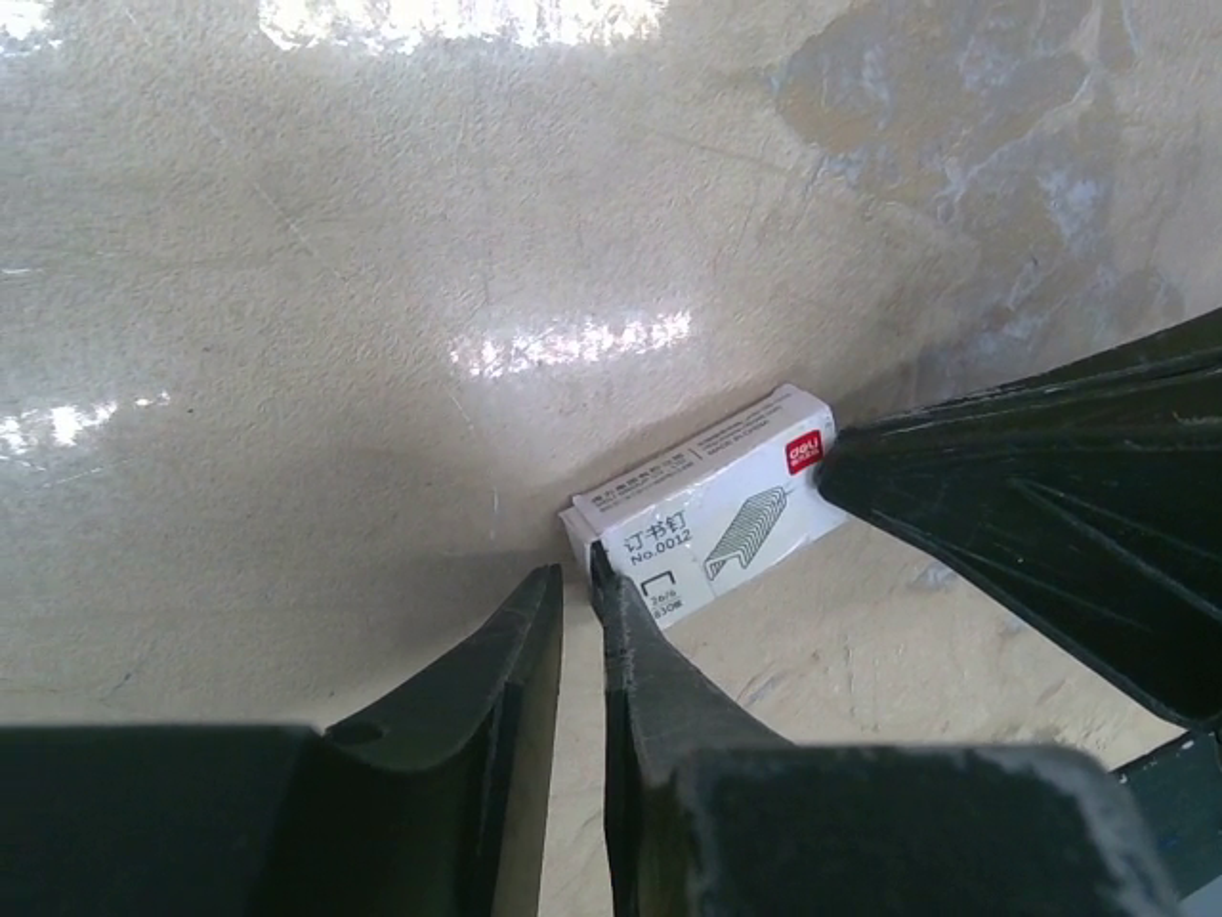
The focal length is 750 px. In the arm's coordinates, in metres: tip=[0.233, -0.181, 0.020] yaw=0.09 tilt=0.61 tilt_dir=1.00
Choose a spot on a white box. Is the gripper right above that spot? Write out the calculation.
White box: pixel (697, 520)
Spot straight below the gripper: (575, 578)
Offset right in the image ≈ 0.023 m
Offset up in the image ≈ 0.013 m
Image right, in the arm's axes = (cos(yaw), sin(yaw)) = (cos(0.09), sin(0.09)) = (0.996, 0.090)
Image up, in the arm's axes = (-sin(yaw), cos(yaw)) = (-0.090, 0.996)
Move = offset right * image right + offset up * image up = 0.023 * (0.996, 0.090) + 0.013 * (-0.090, 0.996) = (0.022, 0.015) m
Target = tip + move = (0.233, -0.181) + (0.022, 0.015) = (0.255, -0.166) m
Distance to move = sqrt(0.022^2 + 0.015^2) = 0.027 m
Lined up (within 0.02 m)? 0.027 >= 0.02, so no
